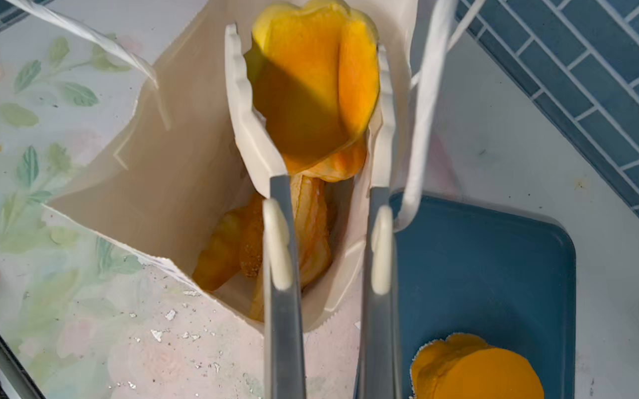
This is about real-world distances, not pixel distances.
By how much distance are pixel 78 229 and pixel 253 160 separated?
393 mm

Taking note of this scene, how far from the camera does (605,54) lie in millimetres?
427

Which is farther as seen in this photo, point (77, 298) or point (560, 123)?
point (560, 123)

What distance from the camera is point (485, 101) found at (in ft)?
1.668

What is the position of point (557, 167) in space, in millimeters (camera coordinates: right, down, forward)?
(349, -42, 488)

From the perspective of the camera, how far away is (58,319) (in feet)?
1.252

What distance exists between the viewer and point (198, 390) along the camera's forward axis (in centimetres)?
37.3

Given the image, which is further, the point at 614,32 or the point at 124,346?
the point at 614,32

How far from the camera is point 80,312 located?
1.263 ft

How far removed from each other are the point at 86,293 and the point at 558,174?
641mm

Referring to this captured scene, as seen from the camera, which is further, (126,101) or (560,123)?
(560,123)

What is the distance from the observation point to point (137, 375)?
0.372 meters

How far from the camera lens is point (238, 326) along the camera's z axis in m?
0.395

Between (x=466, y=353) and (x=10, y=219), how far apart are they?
1.753ft

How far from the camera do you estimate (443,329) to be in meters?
0.406

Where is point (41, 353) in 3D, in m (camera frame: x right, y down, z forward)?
(-0.310, 0.161, 0.371)

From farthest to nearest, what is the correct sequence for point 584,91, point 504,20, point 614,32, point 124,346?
point 504,20, point 584,91, point 614,32, point 124,346

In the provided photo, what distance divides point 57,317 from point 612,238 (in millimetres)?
726

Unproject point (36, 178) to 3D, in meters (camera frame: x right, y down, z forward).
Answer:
(-0.344, -0.022, 0.422)

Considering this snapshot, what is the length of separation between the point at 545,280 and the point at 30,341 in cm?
63.2

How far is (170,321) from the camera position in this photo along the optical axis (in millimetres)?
390

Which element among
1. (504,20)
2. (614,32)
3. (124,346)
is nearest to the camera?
(124,346)

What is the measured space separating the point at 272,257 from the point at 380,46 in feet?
0.354
